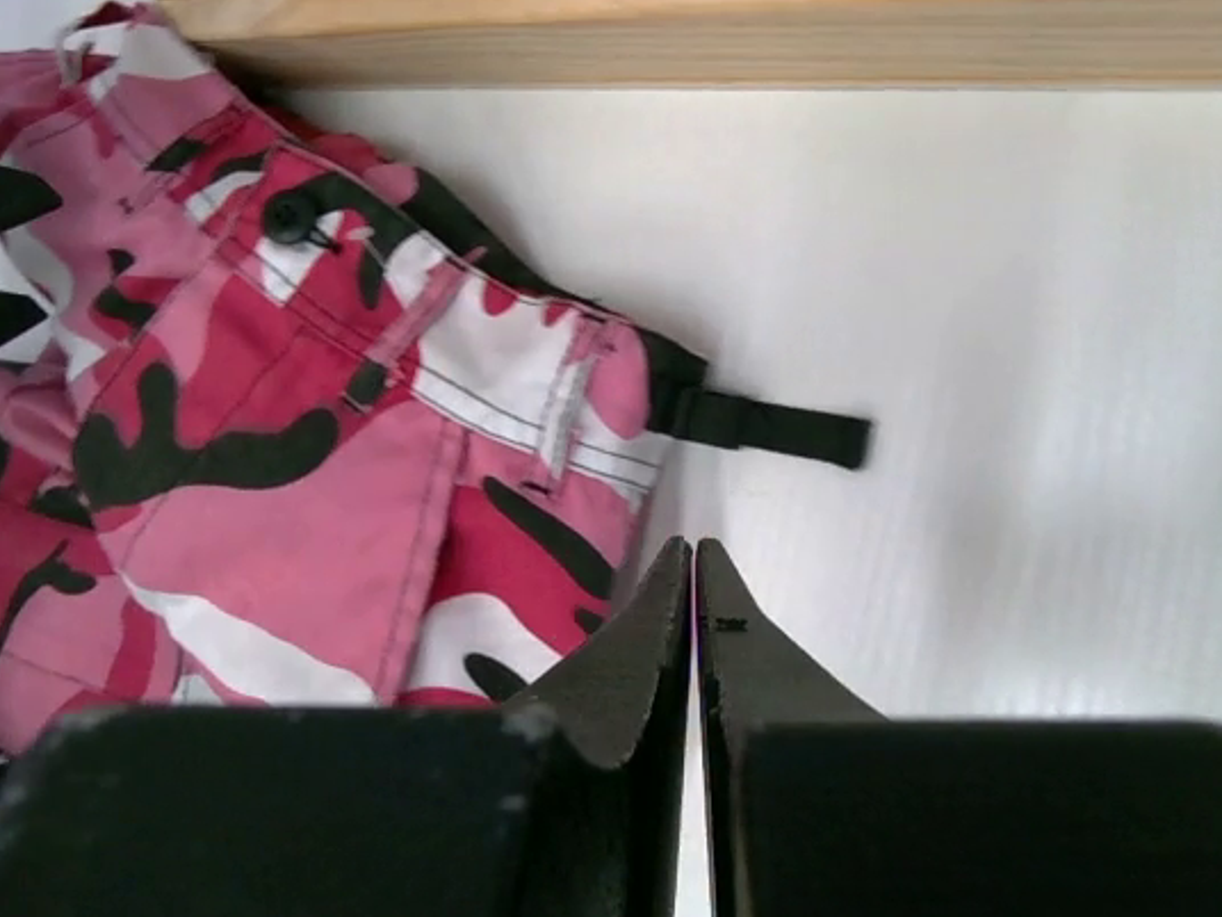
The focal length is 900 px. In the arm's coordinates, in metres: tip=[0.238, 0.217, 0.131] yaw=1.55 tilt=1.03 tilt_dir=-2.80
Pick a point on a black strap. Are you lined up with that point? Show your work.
Black strap: at (771, 427)
Spot straight below the gripper: (910, 542)
Error right in the image ~ -0.041 m
Error up in the image ~ 0.033 m
Image right, in the arm's axes = (cos(yaw), sin(yaw)) = (cos(1.55), sin(1.55)) = (0.021, 1.000)
Image up, in the arm's axes = (-sin(yaw), cos(yaw)) = (-1.000, 0.021)
Move = error right * image right + error up * image up = -0.041 * (0.021, 1.000) + 0.033 * (-1.000, 0.021) = (-0.034, -0.040) m
New position = tip + move = (0.238, 0.217) + (-0.034, -0.040) = (0.204, 0.177) m
Length of the move = sqrt((-0.034)**2 + (-0.040)**2) = 0.052 m
Lined up (within 0.02 m)? 0.052 >= 0.02, so no
